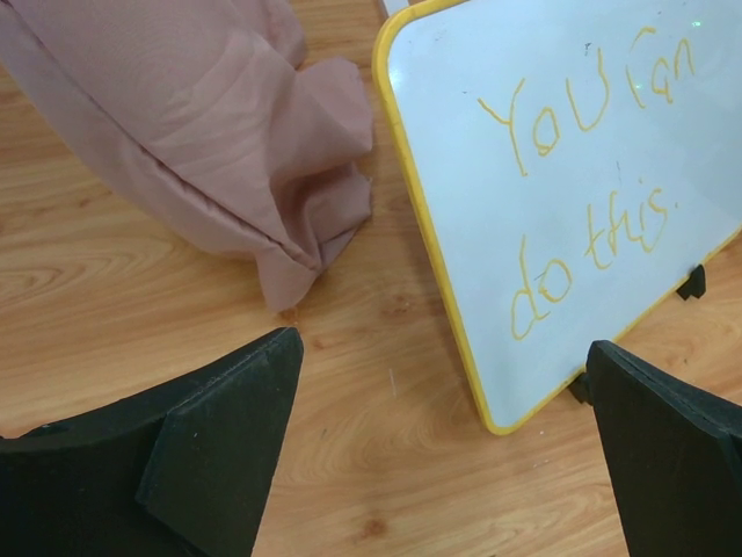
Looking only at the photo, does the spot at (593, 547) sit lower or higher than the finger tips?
The spot at (593, 547) is lower in the photo.
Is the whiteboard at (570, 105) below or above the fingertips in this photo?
In the photo, the whiteboard at (570, 105) is above the fingertips.
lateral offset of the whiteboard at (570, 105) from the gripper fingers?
My estimate is 7.2 cm right.
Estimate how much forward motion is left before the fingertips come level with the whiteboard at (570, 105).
18.9 cm from the fingertips.
